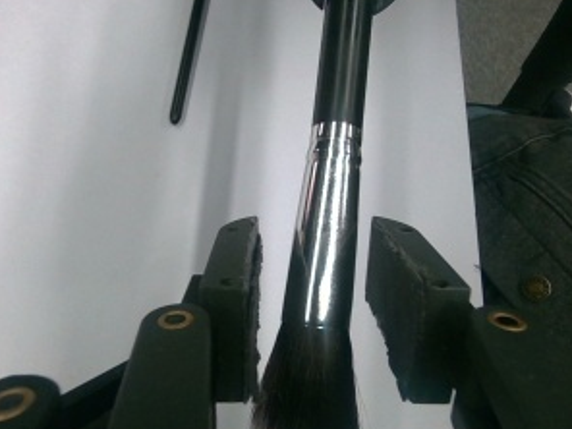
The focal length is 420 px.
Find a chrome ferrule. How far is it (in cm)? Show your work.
Location: (321, 259)
Opposite edges: (315, 324), (340, 123)
Size in pixels = sqrt((340 - 315)^2 + (324 - 123)^2) = 203 px
Actual size: about 4.5 cm
Distance from the camera = focal length * actual size / size in pixels = 420 * 4.5 / 203 = 9.3 cm
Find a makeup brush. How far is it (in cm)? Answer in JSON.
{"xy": [304, 414], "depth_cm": 8.1}
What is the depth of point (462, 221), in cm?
20.2
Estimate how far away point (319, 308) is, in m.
0.088
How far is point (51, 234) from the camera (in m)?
0.189
